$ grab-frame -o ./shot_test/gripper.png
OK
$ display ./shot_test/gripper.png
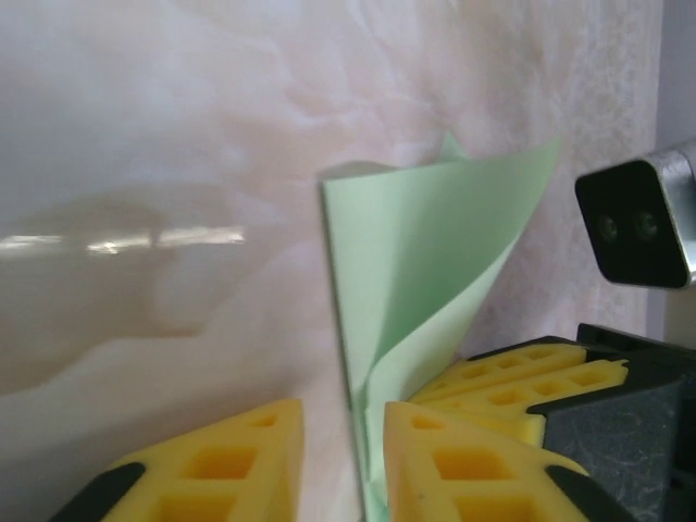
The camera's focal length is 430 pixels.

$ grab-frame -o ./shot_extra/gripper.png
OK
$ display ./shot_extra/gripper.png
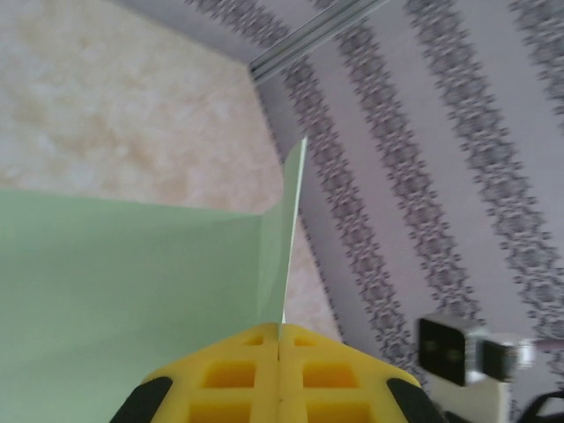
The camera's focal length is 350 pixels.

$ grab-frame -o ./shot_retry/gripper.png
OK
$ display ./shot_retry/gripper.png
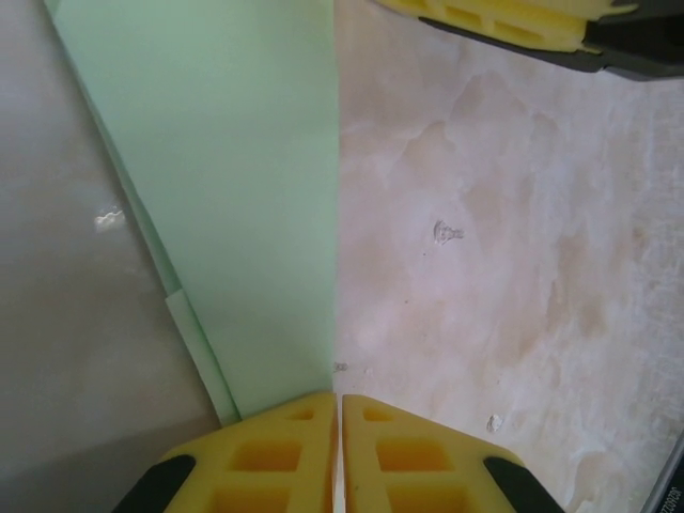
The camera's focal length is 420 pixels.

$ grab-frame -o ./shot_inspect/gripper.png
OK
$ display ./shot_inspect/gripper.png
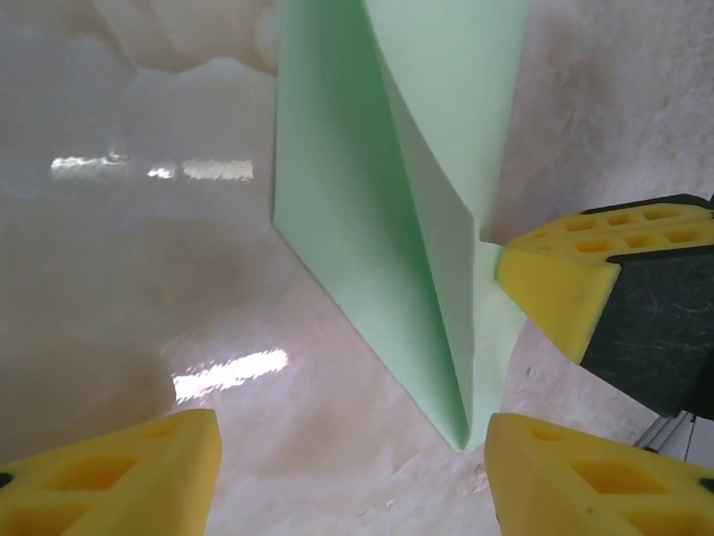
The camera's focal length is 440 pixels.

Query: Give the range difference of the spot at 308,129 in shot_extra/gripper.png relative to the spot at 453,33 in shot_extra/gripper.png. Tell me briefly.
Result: 13.9 centimeters more distance.
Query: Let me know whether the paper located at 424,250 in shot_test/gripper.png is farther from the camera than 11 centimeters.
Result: Yep.
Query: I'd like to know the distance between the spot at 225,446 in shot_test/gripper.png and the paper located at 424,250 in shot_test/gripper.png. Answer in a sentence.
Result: My estimate is 8.7 centimeters.
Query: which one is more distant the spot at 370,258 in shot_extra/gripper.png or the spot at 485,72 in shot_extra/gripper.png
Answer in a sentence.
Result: The spot at 370,258 in shot_extra/gripper.png lies farther out.
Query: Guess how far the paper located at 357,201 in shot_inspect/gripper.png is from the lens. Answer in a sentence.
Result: I'd say 12.3 centimeters.
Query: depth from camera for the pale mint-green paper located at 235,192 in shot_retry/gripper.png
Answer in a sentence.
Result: It's about 7.7 centimeters away.
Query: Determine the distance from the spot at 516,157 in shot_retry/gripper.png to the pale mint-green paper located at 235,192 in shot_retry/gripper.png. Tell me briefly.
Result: Straight line: 10.4 centimeters.
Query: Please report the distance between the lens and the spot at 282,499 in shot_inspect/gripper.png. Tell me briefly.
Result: Somewhere near 12.8 centimeters.
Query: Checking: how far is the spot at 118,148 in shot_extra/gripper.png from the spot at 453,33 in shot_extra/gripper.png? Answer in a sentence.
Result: I get 56.5 centimeters.
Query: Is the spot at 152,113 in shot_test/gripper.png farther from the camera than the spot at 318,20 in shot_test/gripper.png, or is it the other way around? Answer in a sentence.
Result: The spot at 318,20 in shot_test/gripper.png is more distant.
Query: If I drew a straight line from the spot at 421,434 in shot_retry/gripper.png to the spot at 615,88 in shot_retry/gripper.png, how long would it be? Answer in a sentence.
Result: My estimate is 19.8 centimeters.
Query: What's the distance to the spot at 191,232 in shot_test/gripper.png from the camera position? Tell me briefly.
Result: Close to 7.8 centimeters.
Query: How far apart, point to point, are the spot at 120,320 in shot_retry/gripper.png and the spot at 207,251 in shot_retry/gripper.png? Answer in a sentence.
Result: They're about 1.8 centimeters apart.
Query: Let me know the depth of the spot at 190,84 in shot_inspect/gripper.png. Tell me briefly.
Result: Depth: 8.8 centimeters.
